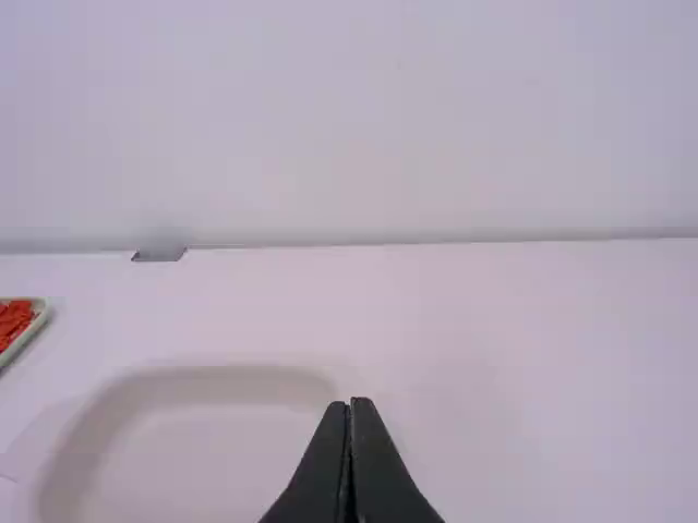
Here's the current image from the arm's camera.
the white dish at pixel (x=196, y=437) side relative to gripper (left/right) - Left
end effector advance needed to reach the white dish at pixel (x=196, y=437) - 16 centimeters
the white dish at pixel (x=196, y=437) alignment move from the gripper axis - Left by 11 centimeters; down by 18 centimeters
